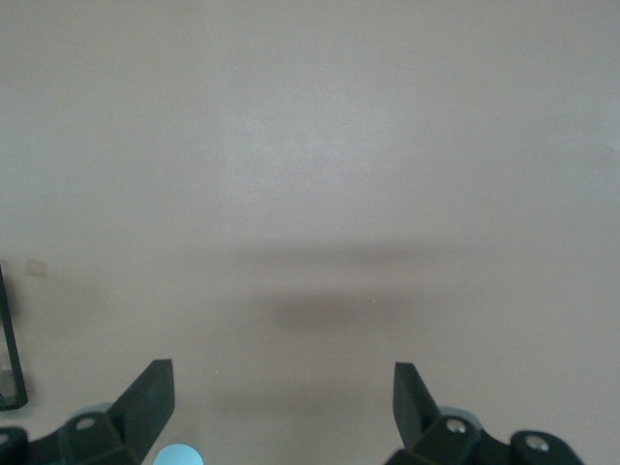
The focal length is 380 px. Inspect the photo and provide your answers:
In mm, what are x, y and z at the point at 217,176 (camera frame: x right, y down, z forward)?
(-133, -80, 524)

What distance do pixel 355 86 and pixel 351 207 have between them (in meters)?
0.164

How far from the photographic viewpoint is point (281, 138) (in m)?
0.517

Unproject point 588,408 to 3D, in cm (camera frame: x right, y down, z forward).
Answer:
(41.6, 26.3, 56.0)

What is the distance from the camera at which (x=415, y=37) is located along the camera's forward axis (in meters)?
0.499

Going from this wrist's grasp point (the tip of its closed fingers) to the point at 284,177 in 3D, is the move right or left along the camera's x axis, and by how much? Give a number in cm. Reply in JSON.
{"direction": "left", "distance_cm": 2.8}

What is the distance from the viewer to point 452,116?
51.1 cm

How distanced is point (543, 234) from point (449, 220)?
0.138m

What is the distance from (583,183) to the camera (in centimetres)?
52.0

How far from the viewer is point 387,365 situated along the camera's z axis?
0.555 m

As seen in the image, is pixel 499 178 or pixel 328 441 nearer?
pixel 499 178

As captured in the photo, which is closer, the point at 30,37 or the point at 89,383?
the point at 30,37

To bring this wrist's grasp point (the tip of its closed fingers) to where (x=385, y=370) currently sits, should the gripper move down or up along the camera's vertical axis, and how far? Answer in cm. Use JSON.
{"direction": "down", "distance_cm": 14.3}

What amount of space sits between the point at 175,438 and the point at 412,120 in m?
0.588

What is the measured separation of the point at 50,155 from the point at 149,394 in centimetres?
52.9

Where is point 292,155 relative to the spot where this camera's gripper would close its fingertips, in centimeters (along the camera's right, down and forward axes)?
(-1.7, -16.8, 35.6)

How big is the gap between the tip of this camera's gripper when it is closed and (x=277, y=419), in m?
0.463

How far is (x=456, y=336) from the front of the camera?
0.549 m

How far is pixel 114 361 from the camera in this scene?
0.559m

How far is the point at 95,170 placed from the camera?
0.524m

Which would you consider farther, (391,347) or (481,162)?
(391,347)

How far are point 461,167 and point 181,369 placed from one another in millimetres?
502

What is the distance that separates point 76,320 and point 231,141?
351 mm

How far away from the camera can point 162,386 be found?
13.9 cm

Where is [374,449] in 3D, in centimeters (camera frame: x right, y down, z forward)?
(9.5, 33.2, 57.2)
